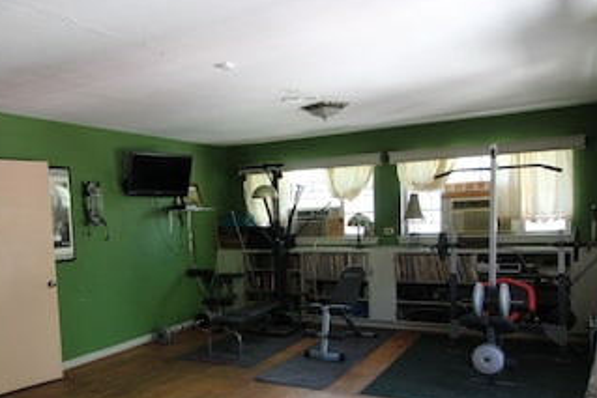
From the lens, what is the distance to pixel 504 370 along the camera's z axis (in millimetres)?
5232

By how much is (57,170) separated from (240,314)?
249 cm

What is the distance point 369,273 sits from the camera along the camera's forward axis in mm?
7131

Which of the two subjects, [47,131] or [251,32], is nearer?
[251,32]

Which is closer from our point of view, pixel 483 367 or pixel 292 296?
pixel 483 367

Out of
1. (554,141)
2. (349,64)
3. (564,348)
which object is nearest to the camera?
(349,64)

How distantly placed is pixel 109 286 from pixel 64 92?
2472 mm

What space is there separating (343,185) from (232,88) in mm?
3437

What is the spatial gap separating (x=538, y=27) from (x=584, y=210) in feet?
12.3

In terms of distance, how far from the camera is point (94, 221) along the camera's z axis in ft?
18.2

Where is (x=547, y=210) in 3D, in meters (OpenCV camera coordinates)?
(2.71, 0.18, 6.79)

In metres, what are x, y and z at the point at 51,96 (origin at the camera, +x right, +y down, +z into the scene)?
(-1.98, -0.83, 4.20)

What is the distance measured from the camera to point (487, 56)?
418 centimetres

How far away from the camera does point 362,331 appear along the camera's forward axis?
668 centimetres

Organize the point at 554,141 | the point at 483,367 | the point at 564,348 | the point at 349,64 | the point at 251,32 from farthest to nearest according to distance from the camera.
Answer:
the point at 554,141, the point at 564,348, the point at 483,367, the point at 349,64, the point at 251,32

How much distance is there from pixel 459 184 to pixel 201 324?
368cm

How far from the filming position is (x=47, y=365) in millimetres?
4630

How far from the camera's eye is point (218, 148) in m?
8.20

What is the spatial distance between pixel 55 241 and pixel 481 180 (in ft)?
16.4

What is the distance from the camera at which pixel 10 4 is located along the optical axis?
7.90ft

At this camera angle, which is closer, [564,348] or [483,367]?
[483,367]

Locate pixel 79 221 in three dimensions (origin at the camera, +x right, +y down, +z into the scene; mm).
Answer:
(-2305, 227, 5427)

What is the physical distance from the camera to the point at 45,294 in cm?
467
